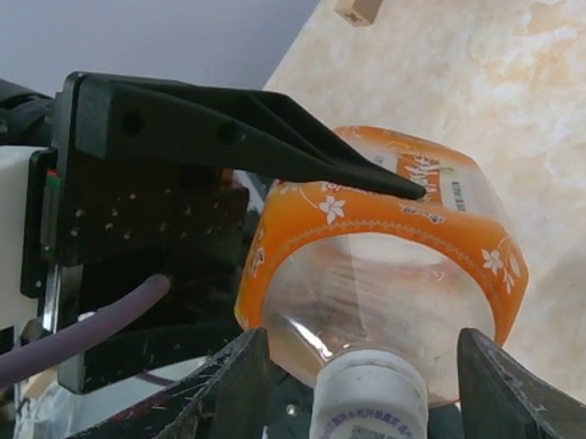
(1) The white cap: nearer than 4.1 cm to the end effector's fingertips?
1) No 2) Yes
Solution: 2)
(2) fingertips to the bottle under 7.6 cm?
1) No 2) Yes
Solution: 2)
